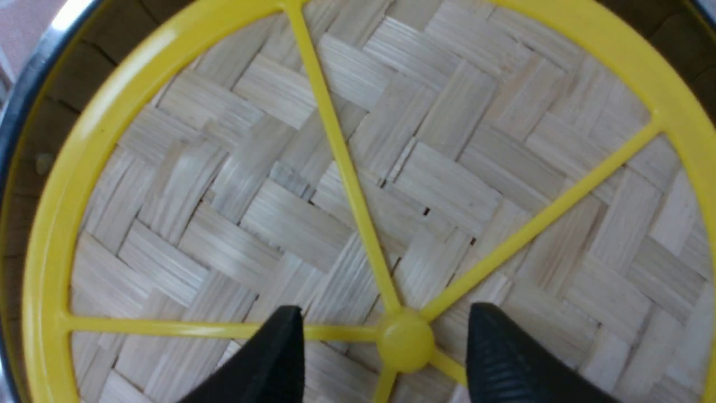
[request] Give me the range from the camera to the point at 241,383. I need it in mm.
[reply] 83 millimetres.
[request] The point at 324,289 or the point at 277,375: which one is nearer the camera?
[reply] The point at 277,375.
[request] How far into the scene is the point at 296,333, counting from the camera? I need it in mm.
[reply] 106 millimetres.
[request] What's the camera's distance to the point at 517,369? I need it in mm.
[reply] 86 millimetres.
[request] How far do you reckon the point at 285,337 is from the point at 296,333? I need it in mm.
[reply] 7 millimetres.
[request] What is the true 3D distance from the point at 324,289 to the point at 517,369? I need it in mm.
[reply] 62 millimetres.
